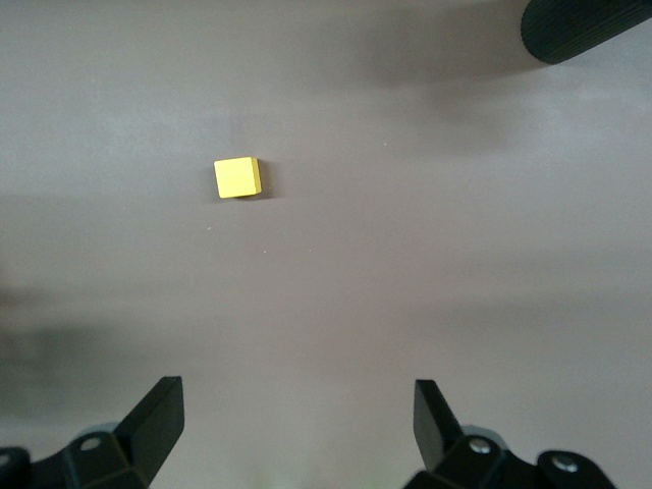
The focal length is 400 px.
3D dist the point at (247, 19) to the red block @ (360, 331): Not in the image
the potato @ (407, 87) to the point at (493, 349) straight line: Not in this picture
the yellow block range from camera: 0.527 metres
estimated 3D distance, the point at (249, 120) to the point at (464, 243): 0.359 metres
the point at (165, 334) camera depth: 0.622 metres
